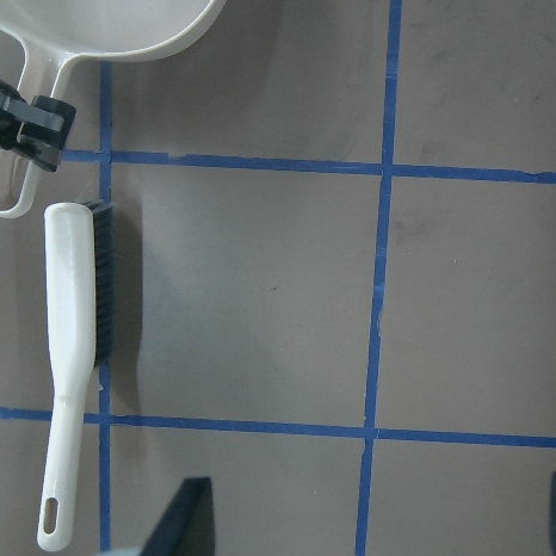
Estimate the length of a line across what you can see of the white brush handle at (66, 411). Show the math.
Physical span ≈ 27.3 cm
Edge pixels: (63, 547), (71, 203)
Apparent span = √((71 − 63)² + (547 − 203)²) = 344 px
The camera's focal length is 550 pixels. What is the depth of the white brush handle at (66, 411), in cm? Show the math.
Distance = focal length × physical span / apparent span = 550 × 27.3 / 344 = 43.6 cm
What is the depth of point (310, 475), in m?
0.514
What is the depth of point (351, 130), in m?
0.473
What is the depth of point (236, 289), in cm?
49.2
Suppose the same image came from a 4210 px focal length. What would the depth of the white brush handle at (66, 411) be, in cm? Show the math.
Distance = focal length × physical span / apparent span = 4210 × 27.3 / 344 = 334.1 cm
